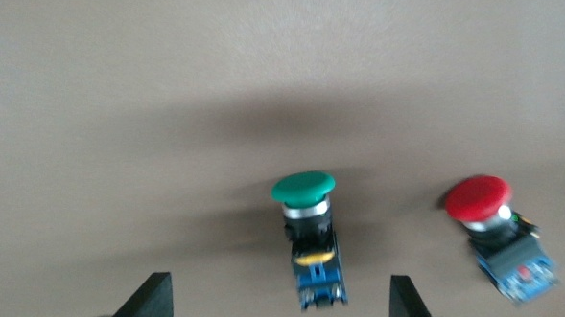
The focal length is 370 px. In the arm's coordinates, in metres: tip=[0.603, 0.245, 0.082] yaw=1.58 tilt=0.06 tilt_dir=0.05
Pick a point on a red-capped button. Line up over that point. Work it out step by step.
Red-capped button: at (478, 196)
Going straight down, the gripper lands at: (290, 232)
Error right in the image ≈ 0.115 m
Error up in the image ≈ 0.019 m
Image right, in the arm's axes = (cos(yaw), sin(yaw)) = (cos(1.58), sin(1.58)) = (-0.009, 1.000)
Image up, in the arm's axes = (-sin(yaw), cos(yaw)) = (-1.000, -0.009)
Move = error right × image right + error up × image up = 0.115 × (-0.009, 1.000) + 0.019 × (-1.000, -0.009) = (-0.020, 0.115) m
Target = tip + move = (0.603, 0.245) + (-0.020, 0.115) = (0.583, 0.360) m
Distance to move = √((-0.020)² + 0.115²) = 0.117 m
Lined up before moving (within 0.02 m)? 0.117 ≥ 0.02, so no
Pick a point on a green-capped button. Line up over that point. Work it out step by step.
Green-capped button: at (301, 191)
Going straight down, the gripper lands at: (290, 232)
Error right in the image ≈ 0.007 m
Error up in the image ≈ 0.025 m
Image right, in the arm's axes = (cos(yaw), sin(yaw)) = (cos(1.58), sin(1.58)) = (-0.009, 1.000)
Image up, in the arm's axes = (-sin(yaw), cos(yaw)) = (-1.000, -0.009)
Move = error right × image right + error up × image up = 0.007 × (-0.009, 1.000) + 0.025 × (-1.000, -0.009) = (-0.025, 0.007) m
Target = tip + move = (0.603, 0.245) + (-0.025, 0.007) = (0.578, 0.252) m
Distance to move = √((-0.025)² + 0.007²) = 0.026 m
Lined up before moving (within 0.02 m)? 0.026 ≥ 0.02, so no
